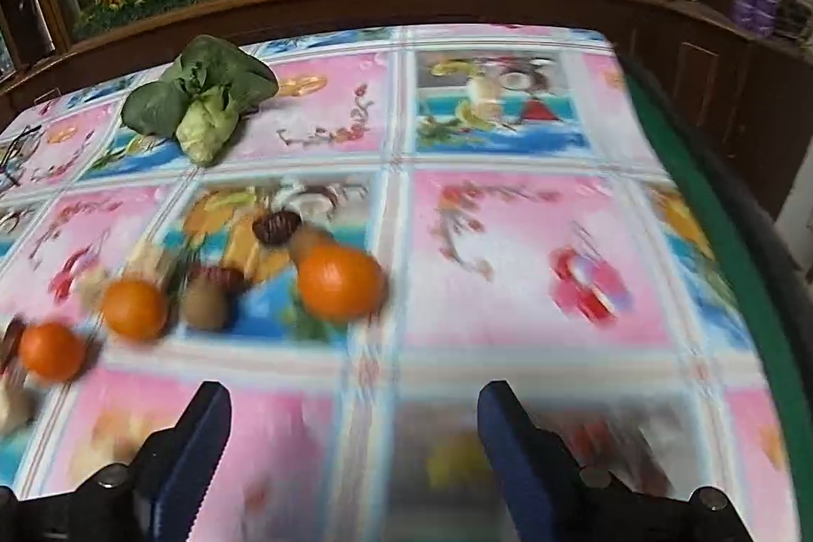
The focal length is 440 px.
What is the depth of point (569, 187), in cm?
22.2
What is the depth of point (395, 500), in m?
0.13
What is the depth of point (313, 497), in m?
0.13
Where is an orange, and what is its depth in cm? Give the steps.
Location: (339, 278)
Opposite edges: (297, 282), (386, 282)
Span in pixels = 386 - 297 = 89 px
Actual span ≈ 3.4 cm
Distance from the camera = focal length × actual span / span in pixels = 440 × 3.4 / 89 = 16.8 cm
